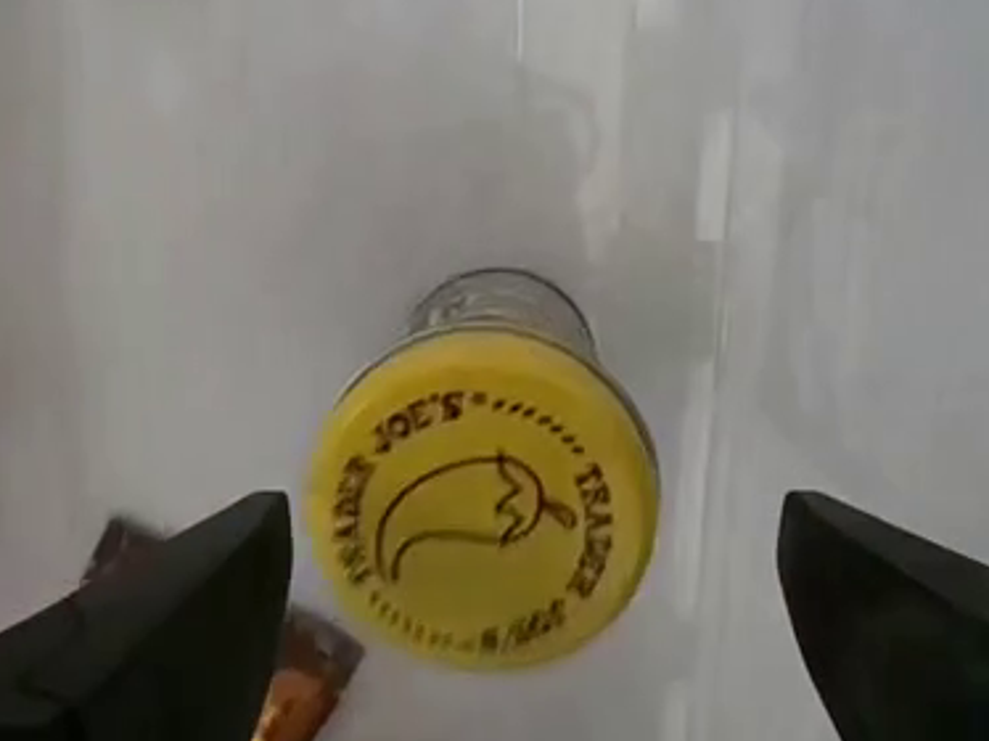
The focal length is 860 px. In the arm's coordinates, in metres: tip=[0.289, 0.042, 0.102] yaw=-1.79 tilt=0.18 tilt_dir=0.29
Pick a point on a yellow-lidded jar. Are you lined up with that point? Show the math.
Yellow-lidded jar: at (485, 498)
Going straight down, the gripper lands at: (545, 524)
Error right in the picture ≈ -0.008 m
Error up in the picture ≈ 0.003 m
Picture right, in the arm's axes = (cos(yaw), sin(yaw)) = (cos(-1.79), sin(-1.79)) = (-0.217, -0.976)
Picture up, in the arm's axes = (-sin(yaw), cos(yaw)) = (0.976, -0.217)
Move = error right × picture right + error up × picture up = -0.008 × (-0.217, -0.976) + 0.003 × (0.976, -0.217) = (0.005, 0.007) m
New position = tip + move = (0.289, 0.042) + (0.005, 0.007) = (0.294, 0.049) m
Distance to move = √(0.005² + 0.007²) = 0.009 m
Lined up (within 0.02 m)? 0.009 < 0.02, so yes
